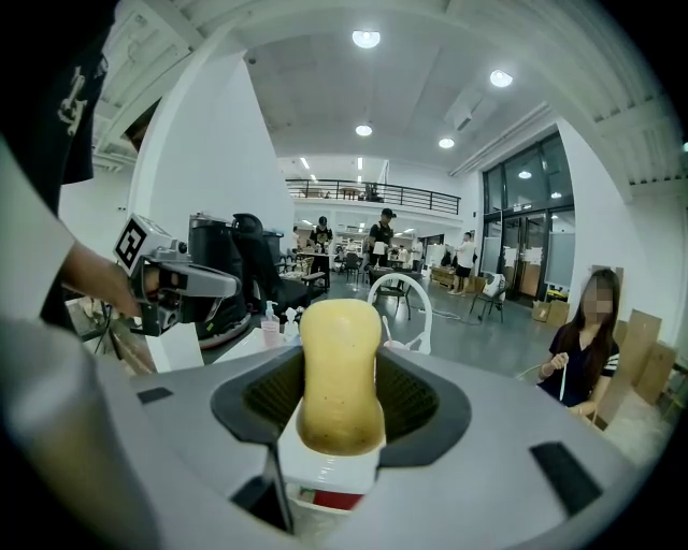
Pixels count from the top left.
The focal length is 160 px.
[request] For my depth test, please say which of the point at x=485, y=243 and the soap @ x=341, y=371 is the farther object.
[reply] The point at x=485, y=243, by depth.
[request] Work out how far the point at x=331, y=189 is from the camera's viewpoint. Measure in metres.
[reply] Its depth is about 6.09 meters.
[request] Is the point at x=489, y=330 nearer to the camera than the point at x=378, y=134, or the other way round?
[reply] Closer: the point at x=489, y=330
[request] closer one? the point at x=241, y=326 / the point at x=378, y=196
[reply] The point at x=241, y=326 is the nearer one.
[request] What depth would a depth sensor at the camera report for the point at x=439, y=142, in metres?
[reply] The point at x=439, y=142 sits about 4.17 meters away.
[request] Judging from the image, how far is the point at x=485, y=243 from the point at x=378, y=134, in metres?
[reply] Close to 5.35 meters.
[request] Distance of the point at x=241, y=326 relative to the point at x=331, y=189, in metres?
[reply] Just about 6.09 meters.
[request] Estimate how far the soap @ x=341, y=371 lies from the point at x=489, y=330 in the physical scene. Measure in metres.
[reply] About 2.85 meters apart.
